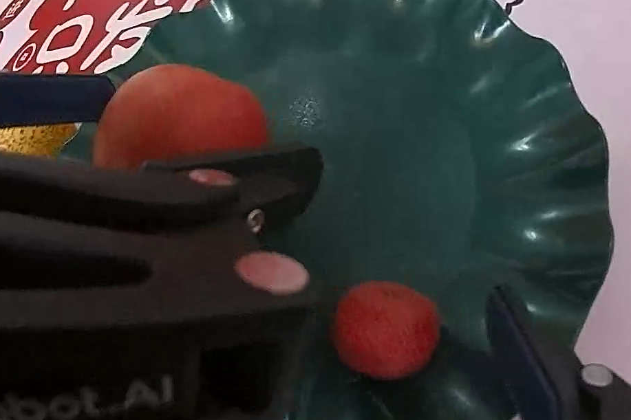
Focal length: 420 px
The real-world width of the small red fruit is close to 0.033 meters.
The scene depth at the small red fruit is 0.117 meters.
